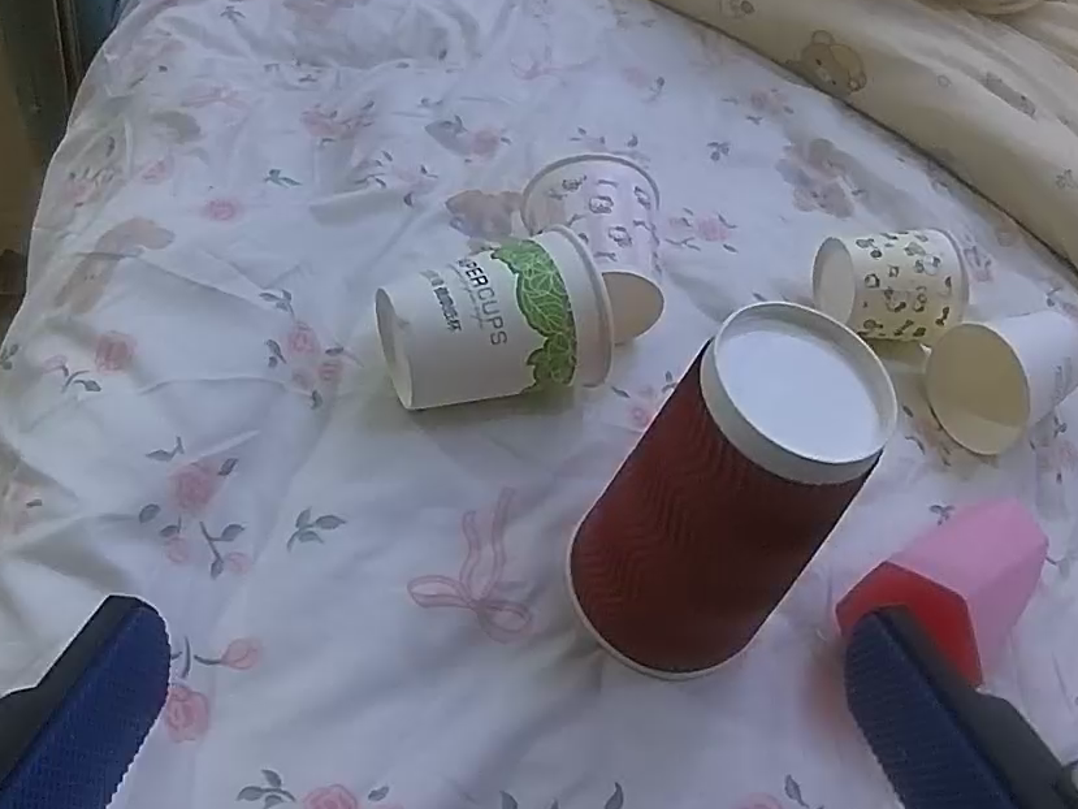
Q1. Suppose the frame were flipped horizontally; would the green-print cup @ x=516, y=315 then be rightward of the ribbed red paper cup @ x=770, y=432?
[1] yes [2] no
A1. [1] yes

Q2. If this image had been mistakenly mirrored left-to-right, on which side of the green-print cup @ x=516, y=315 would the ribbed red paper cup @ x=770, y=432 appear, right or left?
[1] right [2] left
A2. [2] left

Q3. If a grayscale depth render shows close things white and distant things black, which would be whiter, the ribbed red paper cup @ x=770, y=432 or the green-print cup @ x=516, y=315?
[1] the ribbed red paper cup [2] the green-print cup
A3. [1] the ribbed red paper cup

